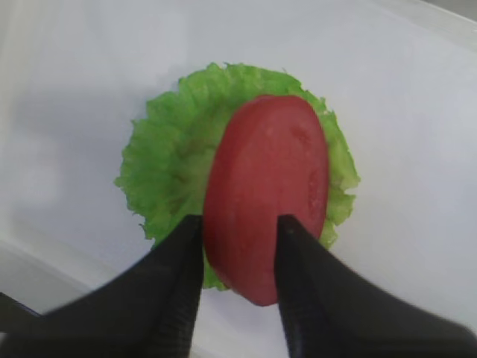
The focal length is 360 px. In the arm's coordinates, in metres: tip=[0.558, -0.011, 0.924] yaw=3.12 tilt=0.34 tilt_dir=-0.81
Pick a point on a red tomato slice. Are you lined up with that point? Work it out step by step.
Red tomato slice: pixel (268, 193)
Where the gripper would land: (239, 242)
Offset right in the picture ≈ 0.010 m
Offset up in the picture ≈ 0.017 m
Picture right, in the arm's axes = (cos(yaw), sin(yaw)) = (cos(3.12), sin(3.12)) = (-1.000, 0.022)
Picture up, in the arm's axes = (-sin(yaw), cos(yaw)) = (-0.022, -1.000)
Move = offset right · picture right + offset up · picture up = 0.010 · (-1.000, 0.022) + 0.017 · (-0.022, -1.000) = (-0.010, -0.017) m
Goal = tip + move = (0.558, -0.011) + (-0.010, -0.017) = (0.548, -0.028) m
Length of the move = √((-0.010)² + (-0.017)²) = 0.01972 m
Lined up (within 0.02 m)? 0.01972 < 0.02, so yes
